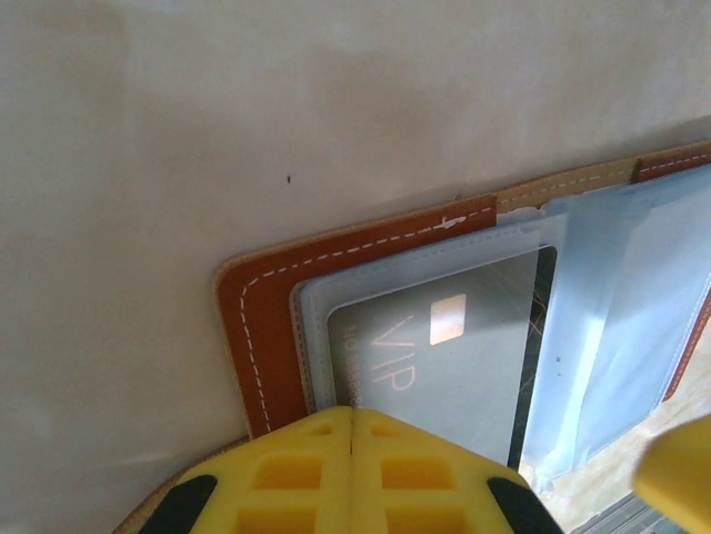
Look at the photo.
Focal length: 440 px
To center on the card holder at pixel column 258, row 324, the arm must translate left.
